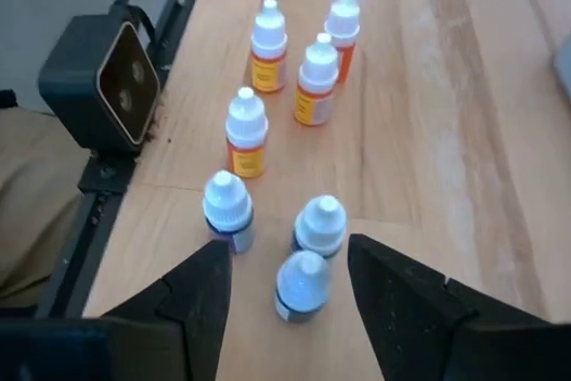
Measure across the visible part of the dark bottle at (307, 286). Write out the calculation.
Actual size ≈ 1.7 cm
Edge pixels: (276, 286), (329, 286)
Apparent size = 329 − 276 = 53 px
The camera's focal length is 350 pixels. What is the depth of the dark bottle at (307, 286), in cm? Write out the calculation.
Depth = focal length × actual size / apparent size = 350 × 1.7 / 53 = 11.2 cm
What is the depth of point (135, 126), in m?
0.164
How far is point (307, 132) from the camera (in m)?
0.184
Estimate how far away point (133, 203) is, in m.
0.166
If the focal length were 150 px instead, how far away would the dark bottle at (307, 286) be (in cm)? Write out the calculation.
Depth = focal length × actual size / apparent size = 150 × 1.7 / 53 = 4.8 cm
